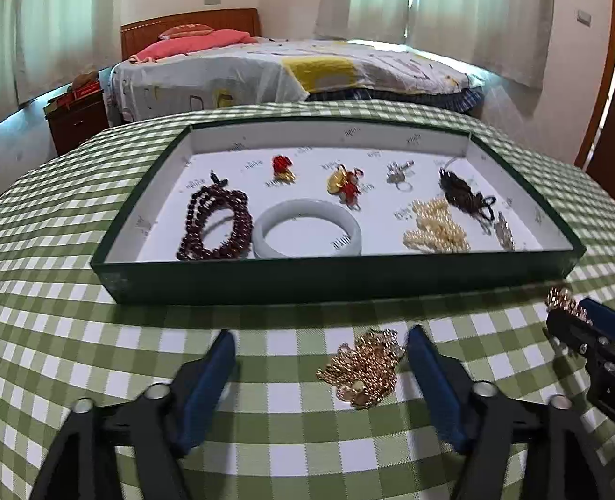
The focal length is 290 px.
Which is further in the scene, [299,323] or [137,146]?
[137,146]

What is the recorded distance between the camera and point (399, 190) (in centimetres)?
23.6

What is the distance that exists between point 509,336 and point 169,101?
118.0 centimetres

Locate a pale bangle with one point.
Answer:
(307, 234)

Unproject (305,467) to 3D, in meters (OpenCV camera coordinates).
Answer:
(-0.002, 0.086, 0.090)

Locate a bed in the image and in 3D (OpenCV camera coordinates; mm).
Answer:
[272, 68], at (-79, -383, 516)

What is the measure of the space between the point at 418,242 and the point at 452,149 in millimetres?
191

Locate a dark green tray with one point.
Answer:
[337,274]

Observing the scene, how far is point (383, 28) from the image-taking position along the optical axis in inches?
54.95

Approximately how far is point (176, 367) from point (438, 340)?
0.436 ft

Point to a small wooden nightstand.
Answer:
[78, 120]

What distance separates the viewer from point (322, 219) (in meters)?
0.201

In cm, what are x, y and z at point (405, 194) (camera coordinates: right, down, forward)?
(8.3, -4.8, 23.1)

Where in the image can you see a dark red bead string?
(215,227)

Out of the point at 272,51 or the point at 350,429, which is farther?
the point at 272,51

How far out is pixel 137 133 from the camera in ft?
1.202

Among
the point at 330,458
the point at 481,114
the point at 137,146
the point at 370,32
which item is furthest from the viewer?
the point at 370,32

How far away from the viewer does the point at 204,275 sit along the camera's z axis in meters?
0.127

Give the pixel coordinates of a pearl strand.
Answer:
(435, 232)

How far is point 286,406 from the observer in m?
0.110

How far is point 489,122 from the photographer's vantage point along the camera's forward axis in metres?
1.354

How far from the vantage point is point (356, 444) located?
97 mm

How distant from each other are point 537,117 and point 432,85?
84.0 cm
